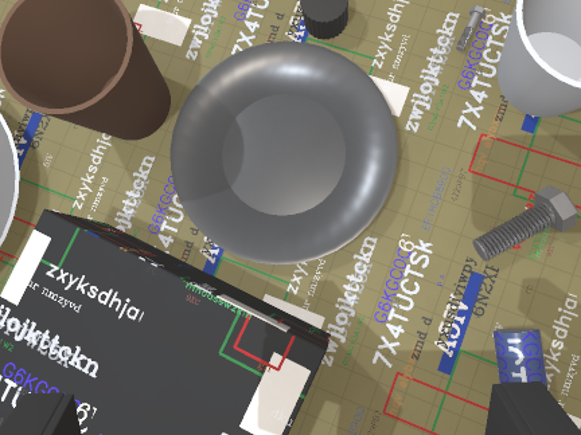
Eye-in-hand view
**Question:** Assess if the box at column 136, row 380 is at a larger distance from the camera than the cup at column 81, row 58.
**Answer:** nope

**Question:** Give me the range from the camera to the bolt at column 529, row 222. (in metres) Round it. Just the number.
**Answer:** 0.32

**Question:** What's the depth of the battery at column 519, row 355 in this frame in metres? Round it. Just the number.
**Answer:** 0.30

